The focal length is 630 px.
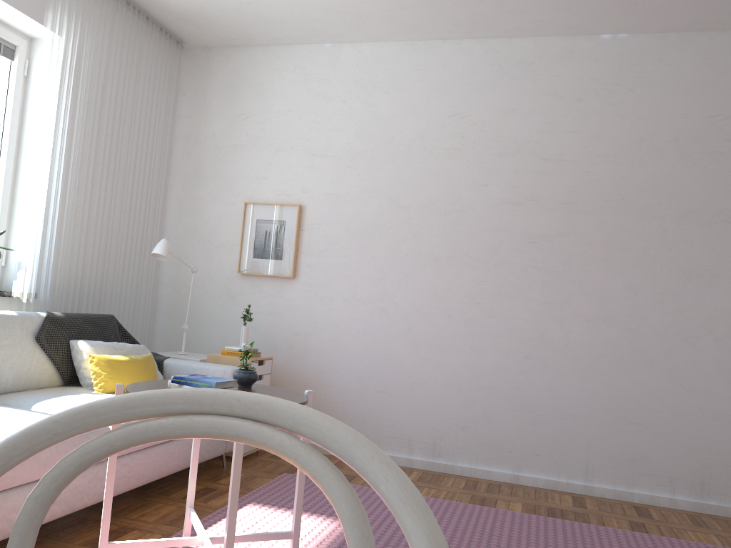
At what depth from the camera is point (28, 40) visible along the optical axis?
3.77 meters

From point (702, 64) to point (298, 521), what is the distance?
3581mm

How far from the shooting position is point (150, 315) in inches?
182

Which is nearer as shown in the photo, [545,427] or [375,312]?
[545,427]

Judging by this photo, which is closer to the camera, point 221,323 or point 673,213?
point 673,213

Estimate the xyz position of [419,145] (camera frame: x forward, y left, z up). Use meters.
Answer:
(4.34, -0.37, 0.95)

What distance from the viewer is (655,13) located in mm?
3746

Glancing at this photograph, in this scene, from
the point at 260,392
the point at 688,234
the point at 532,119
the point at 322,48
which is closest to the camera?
the point at 260,392

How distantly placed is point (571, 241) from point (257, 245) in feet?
7.09

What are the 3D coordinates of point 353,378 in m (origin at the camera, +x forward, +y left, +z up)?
(4.35, 0.08, -0.64)

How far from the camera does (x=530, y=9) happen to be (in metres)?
3.83

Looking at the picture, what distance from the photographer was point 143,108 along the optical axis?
14.4 feet

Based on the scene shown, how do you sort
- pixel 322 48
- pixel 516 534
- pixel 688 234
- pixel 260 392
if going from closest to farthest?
pixel 260 392 → pixel 516 534 → pixel 688 234 → pixel 322 48

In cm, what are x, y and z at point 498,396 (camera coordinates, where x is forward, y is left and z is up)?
(409, -86, -72)

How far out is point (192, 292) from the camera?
15.5 feet

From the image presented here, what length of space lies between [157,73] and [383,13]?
1.68 m

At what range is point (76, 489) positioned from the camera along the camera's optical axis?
2.46 metres

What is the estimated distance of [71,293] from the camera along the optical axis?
3.84 metres

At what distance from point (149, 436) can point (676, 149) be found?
4118mm

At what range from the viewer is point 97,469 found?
258 cm

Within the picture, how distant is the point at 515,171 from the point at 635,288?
41.7 inches

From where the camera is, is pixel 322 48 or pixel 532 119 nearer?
pixel 532 119

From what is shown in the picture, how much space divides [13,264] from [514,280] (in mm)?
3057
